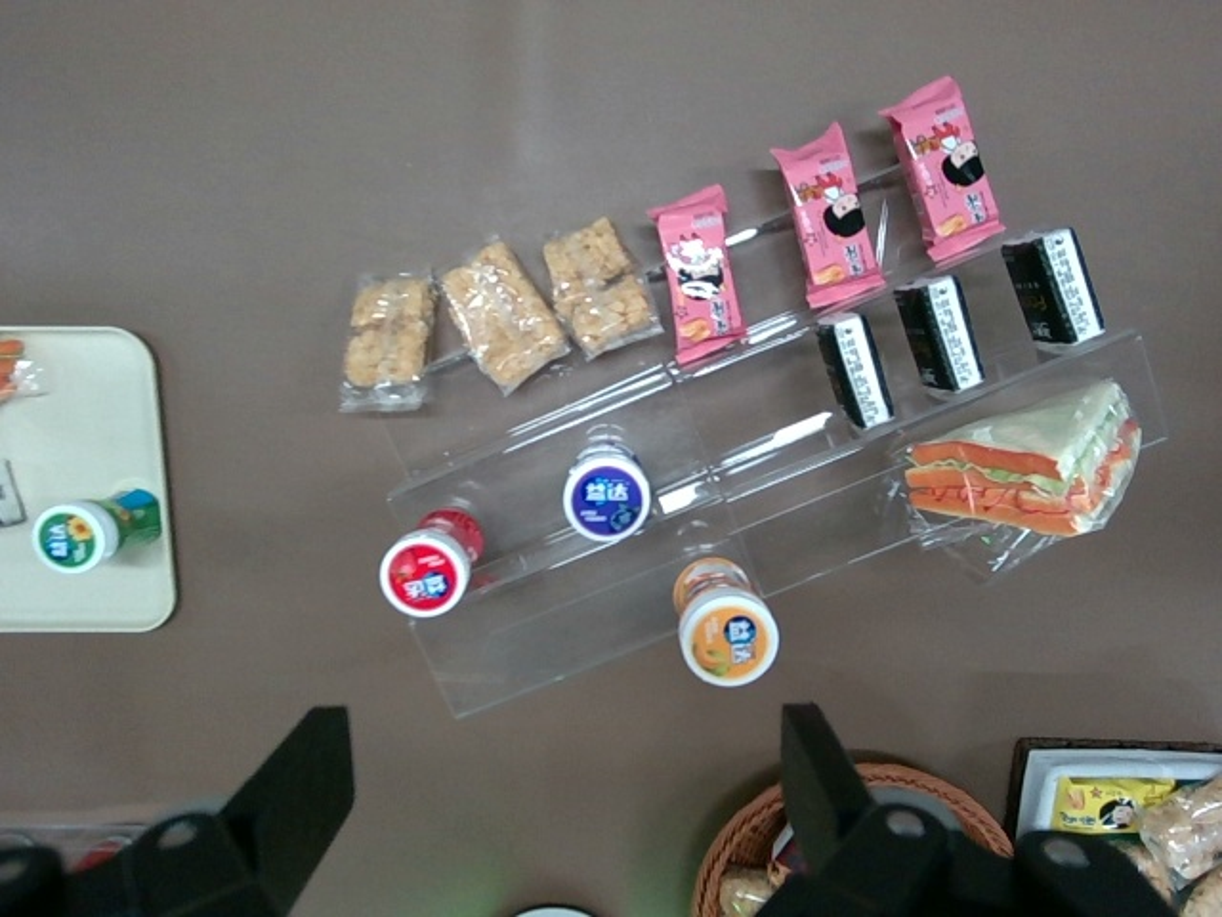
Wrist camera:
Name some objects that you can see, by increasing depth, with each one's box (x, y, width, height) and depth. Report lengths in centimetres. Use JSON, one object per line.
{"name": "wrapped sandwich", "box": [905, 380, 235, 157], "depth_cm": 37.7}
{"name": "white bottle blue lid", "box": [563, 443, 88, 100], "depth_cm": 46.4}
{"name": "pink snack package", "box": [880, 76, 124, 188], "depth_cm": 53.5}
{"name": "pink snack package", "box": [771, 122, 115, 187], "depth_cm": 54.2}
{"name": "pink snack package", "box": [649, 185, 98, 180], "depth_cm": 55.1}
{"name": "wrapped beige snack", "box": [544, 218, 117, 141], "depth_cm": 56.6}
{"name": "wrapped beige snack", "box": [441, 243, 128, 151], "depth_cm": 57.5}
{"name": "wrapped beige snack", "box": [344, 275, 91, 113], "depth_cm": 58.0}
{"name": "white tray", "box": [0, 327, 178, 305], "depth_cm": 62.5}
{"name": "clear acrylic display stand", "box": [384, 170, 783, 546], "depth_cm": 63.2}
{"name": "yellow snack package", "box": [1052, 778, 124, 57], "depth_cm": 64.8}
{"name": "white tray", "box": [1016, 749, 206, 88], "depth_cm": 65.0}
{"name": "brown wicker basket", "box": [691, 764, 321, 153], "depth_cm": 65.5}

